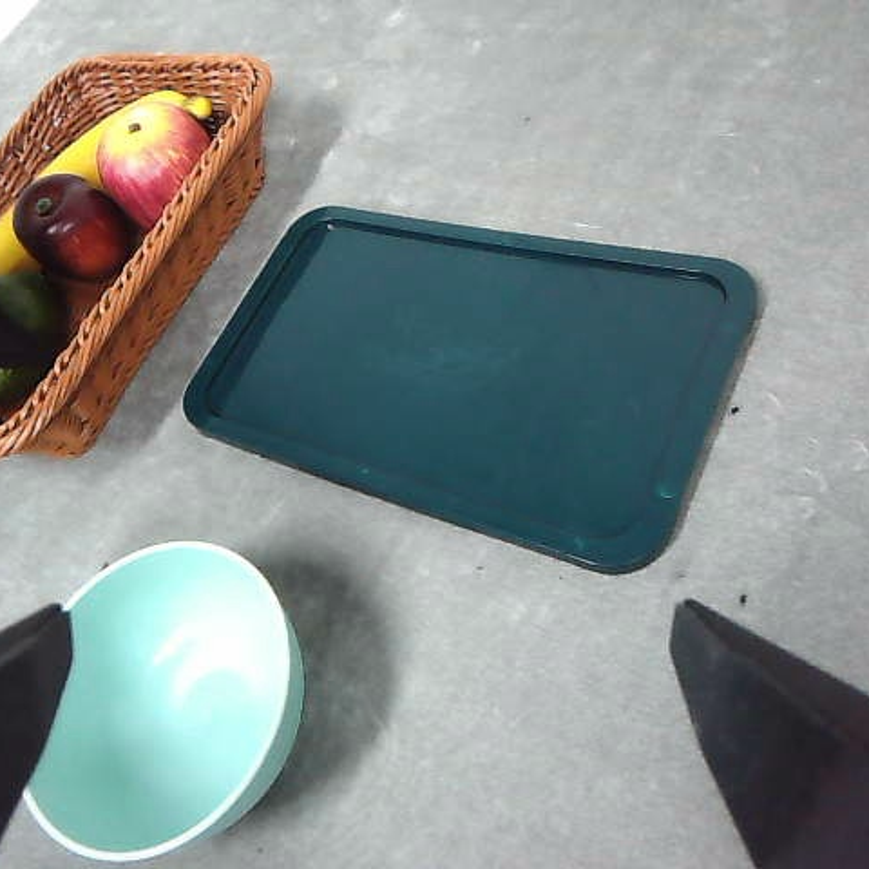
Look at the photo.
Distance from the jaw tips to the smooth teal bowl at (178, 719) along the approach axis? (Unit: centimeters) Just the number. 18.7
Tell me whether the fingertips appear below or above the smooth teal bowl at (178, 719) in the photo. above
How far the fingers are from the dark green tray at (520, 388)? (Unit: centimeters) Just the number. 28.0
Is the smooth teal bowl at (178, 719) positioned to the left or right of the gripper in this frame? left
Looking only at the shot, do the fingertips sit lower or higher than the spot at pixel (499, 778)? higher
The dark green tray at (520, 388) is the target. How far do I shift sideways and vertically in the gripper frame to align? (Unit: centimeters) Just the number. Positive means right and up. (7.1, -4.9)
